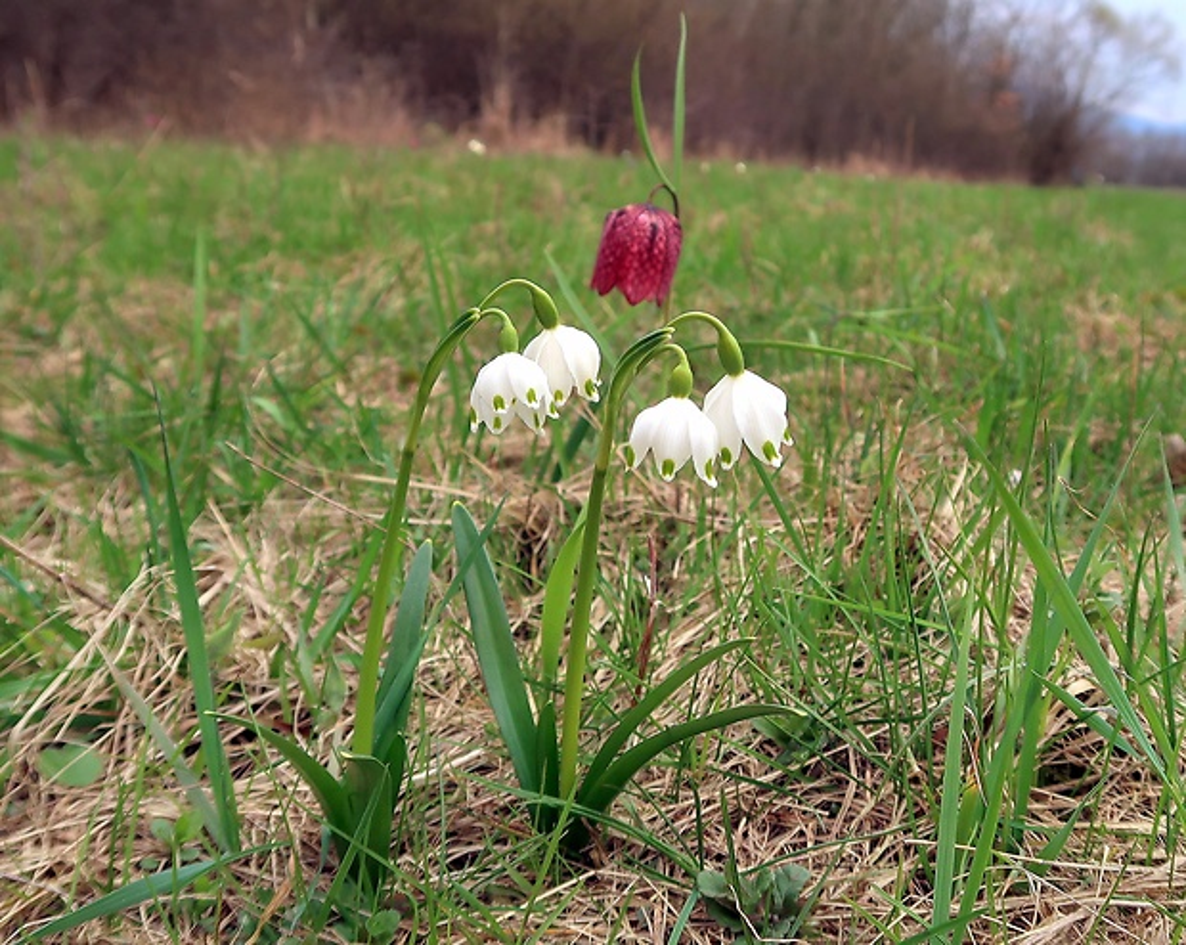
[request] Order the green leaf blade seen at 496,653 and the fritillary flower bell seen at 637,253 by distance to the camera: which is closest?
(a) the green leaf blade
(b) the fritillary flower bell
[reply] a
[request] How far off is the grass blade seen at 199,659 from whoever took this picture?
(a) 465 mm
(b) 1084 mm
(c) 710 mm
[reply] a
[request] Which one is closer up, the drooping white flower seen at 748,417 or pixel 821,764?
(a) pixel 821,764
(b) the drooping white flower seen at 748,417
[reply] b
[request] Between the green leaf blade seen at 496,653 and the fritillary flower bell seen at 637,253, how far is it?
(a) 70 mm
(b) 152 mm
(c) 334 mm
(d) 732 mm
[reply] b
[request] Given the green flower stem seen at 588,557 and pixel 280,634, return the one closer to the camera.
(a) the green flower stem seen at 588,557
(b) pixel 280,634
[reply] a
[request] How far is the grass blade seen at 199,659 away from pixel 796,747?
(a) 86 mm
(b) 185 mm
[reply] b
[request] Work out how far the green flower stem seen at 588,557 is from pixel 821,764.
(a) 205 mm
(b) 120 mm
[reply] b
